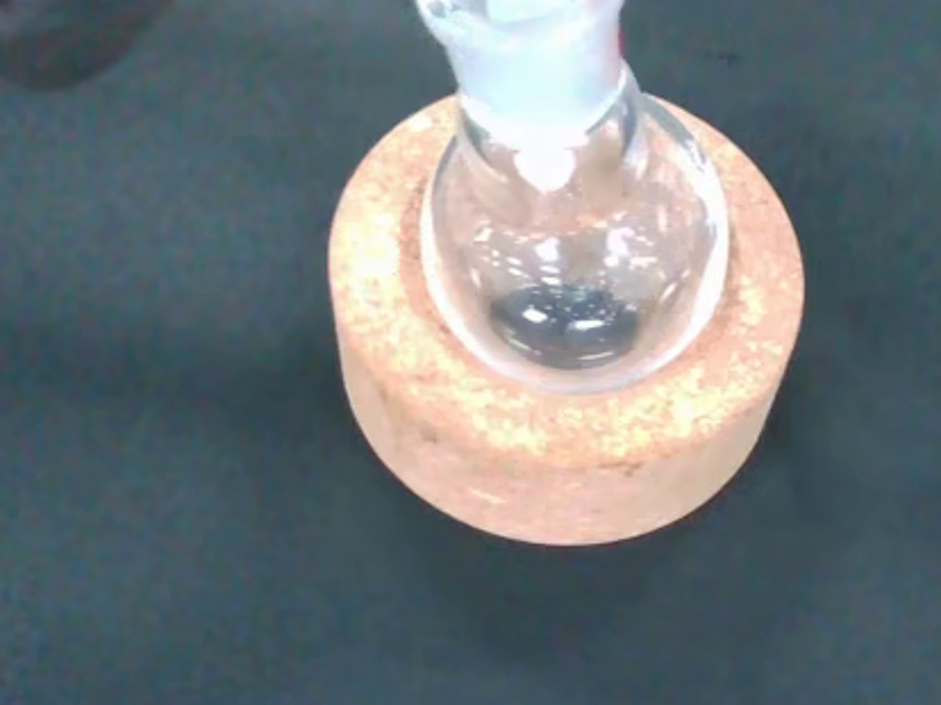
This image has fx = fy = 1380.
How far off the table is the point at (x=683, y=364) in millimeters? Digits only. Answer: 30
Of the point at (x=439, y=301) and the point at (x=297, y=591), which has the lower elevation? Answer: point at (x=297, y=591)
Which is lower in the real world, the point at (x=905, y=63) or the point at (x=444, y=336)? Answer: point at (x=905, y=63)
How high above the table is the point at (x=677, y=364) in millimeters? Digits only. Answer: 30
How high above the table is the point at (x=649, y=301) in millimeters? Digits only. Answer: 35
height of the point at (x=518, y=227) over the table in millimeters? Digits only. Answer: 44
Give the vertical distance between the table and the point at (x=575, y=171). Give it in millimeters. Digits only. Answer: 54
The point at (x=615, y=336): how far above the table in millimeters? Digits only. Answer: 33
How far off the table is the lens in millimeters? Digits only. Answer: 206
